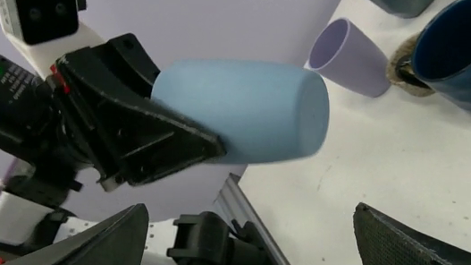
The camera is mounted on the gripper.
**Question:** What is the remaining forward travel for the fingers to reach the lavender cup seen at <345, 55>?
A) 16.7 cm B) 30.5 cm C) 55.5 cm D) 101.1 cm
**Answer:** B

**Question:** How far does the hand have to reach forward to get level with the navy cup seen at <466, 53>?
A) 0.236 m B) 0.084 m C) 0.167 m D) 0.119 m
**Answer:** A

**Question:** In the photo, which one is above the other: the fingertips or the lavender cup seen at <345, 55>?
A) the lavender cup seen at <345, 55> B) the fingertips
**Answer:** A

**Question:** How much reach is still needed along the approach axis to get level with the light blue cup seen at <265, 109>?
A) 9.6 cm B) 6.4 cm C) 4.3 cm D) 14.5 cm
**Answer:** B

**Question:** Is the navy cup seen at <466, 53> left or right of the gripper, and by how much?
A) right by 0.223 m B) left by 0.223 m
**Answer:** A

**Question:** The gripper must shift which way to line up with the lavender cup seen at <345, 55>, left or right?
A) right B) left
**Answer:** A

